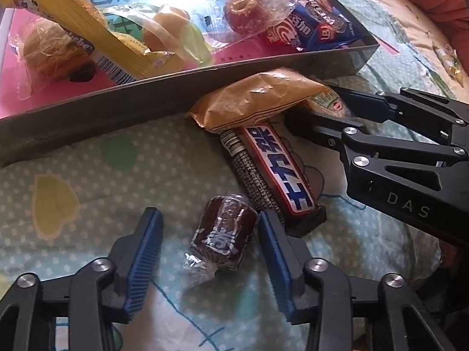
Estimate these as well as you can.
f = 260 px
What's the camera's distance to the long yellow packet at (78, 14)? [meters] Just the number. 0.103
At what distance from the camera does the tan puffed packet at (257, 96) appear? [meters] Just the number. 0.132
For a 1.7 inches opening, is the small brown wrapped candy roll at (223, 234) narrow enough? yep
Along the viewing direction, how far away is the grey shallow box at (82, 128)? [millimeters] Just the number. 124
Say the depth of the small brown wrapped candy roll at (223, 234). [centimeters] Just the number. 10.5
